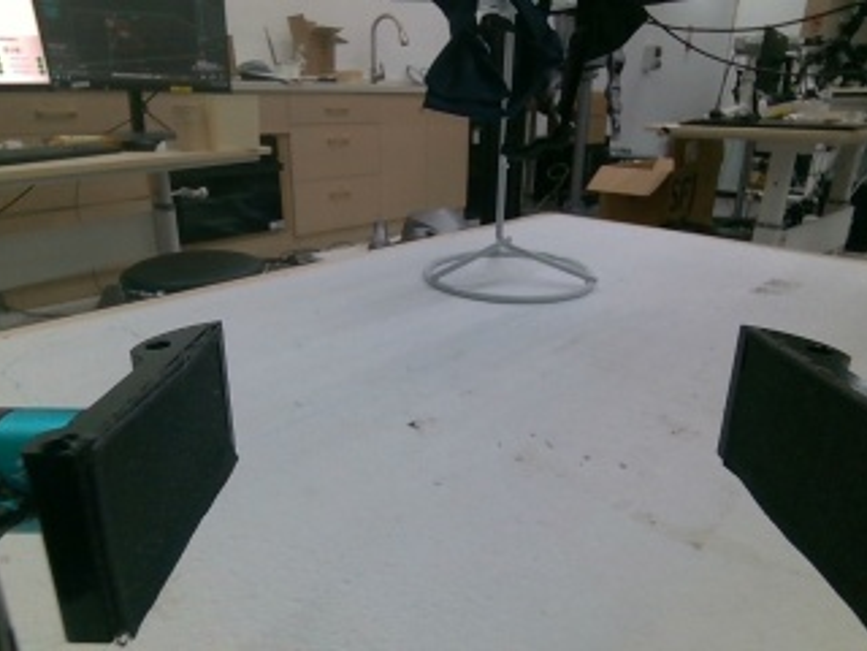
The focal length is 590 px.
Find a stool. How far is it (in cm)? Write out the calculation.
Location: (188, 269)
Edge pixels: (119, 283), (252, 256)
Span in the image = sqrt((252 - 119)**2 + (283 - 256)**2) = 136 px
Actual span ~ 29.3 cm
Distance = focal length * actual span / span in the image = 590 * 29.3 / 136 = 127.1 cm
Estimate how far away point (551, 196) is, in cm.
365.2
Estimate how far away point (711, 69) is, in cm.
393.4
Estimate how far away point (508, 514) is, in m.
0.202
